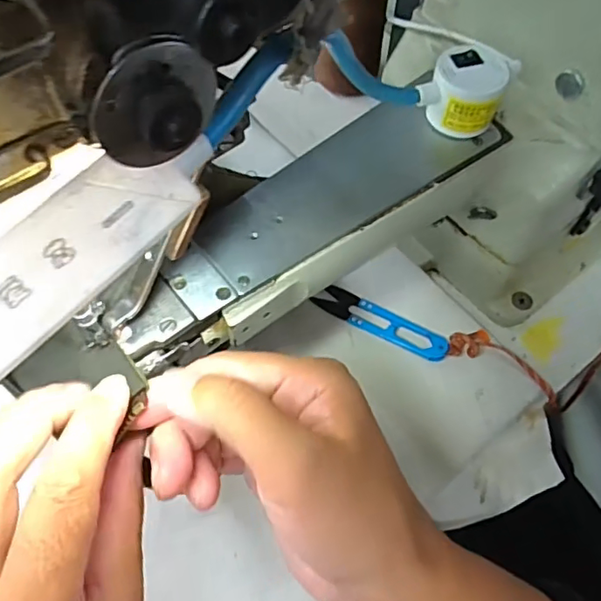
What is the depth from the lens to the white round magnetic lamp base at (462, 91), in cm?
29.6
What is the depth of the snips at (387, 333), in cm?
39.4
